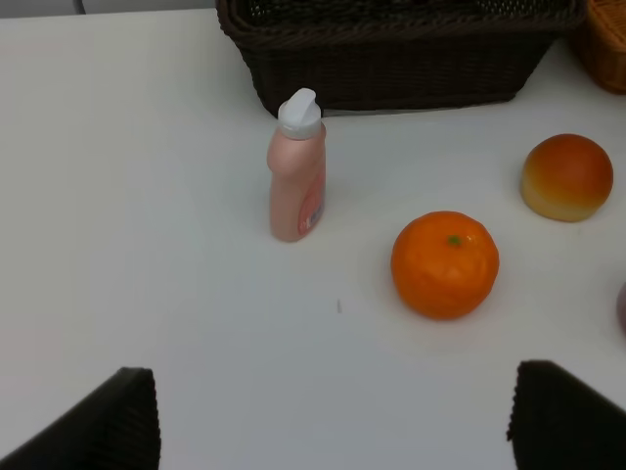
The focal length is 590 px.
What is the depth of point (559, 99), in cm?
55.2
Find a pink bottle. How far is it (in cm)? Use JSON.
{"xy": [296, 154], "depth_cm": 38.9}
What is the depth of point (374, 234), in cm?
45.9
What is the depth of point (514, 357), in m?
0.40
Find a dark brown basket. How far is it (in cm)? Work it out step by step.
Location: (370, 54)
Endpoints: (243, 57), (541, 57)
Apparent size = 541 - 243 = 298 px
Physical size ≈ 24.7 cm
Distance from the camera = focal length · physical size / apparent size = 590 · 24.7 / 298 = 48.9 cm
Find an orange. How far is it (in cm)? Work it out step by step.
Location: (444, 257)
Endpoints: (445, 211), (445, 319)
Apparent size = 319 - 211 = 108 px
Physical size ≈ 7.4 cm
Distance from the camera = focal length · physical size / apparent size = 590 · 7.4 / 108 = 40.4 cm
